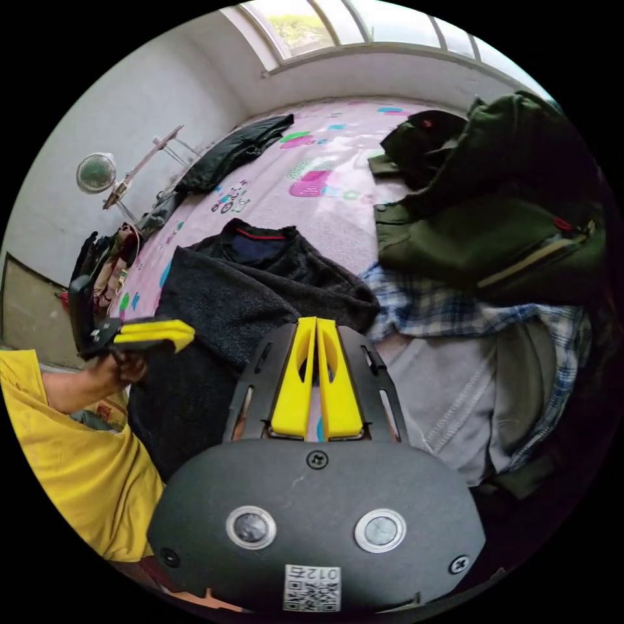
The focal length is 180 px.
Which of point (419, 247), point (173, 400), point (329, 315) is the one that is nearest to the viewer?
point (419, 247)

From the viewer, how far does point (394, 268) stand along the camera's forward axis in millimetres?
273

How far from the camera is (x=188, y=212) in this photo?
662 millimetres

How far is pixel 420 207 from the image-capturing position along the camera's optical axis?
0.249m

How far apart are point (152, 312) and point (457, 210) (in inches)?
33.44

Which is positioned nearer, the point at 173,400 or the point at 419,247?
the point at 419,247

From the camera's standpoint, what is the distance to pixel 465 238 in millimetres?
157

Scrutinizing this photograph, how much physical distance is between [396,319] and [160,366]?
57.5cm

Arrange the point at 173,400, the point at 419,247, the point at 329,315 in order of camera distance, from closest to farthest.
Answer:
1. the point at 419,247
2. the point at 329,315
3. the point at 173,400

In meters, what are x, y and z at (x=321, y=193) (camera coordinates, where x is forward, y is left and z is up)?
(0.414, -0.021, 0.326)

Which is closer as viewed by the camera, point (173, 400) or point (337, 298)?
point (337, 298)

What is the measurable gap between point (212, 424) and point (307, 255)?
1.295 feet

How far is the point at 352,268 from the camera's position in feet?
1.064

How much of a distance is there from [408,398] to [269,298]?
267mm

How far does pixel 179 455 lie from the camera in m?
0.298

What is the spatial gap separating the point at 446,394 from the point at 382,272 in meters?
0.203

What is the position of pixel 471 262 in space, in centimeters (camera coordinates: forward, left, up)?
(14.8, -17.1, 6.0)

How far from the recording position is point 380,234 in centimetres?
31.1

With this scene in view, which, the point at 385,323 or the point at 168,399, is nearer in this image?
the point at 385,323

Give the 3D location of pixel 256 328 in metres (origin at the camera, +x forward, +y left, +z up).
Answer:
(0.321, 0.103, -0.018)

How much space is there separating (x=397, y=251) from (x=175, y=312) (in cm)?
52.7

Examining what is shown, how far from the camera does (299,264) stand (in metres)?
0.345

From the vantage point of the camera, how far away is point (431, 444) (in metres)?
0.155
